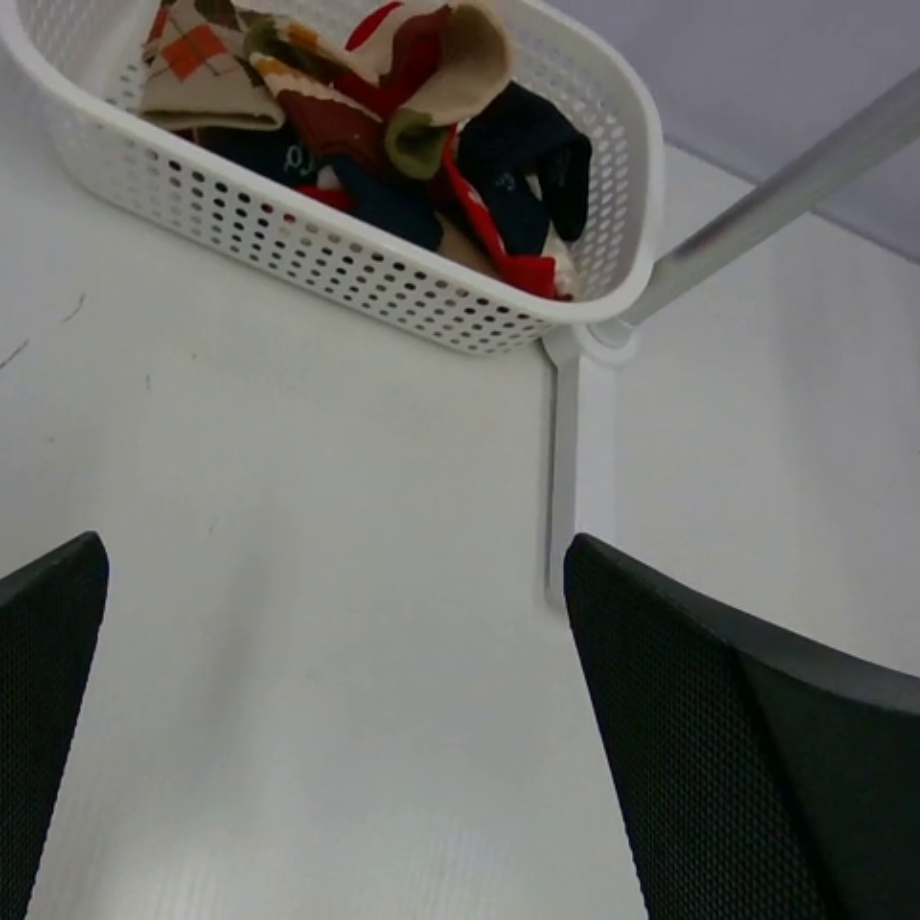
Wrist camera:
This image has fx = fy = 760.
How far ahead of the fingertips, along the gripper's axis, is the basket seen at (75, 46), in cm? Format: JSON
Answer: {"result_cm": 36.5}
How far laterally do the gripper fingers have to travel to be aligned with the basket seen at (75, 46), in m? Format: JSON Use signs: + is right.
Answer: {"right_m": -0.148}
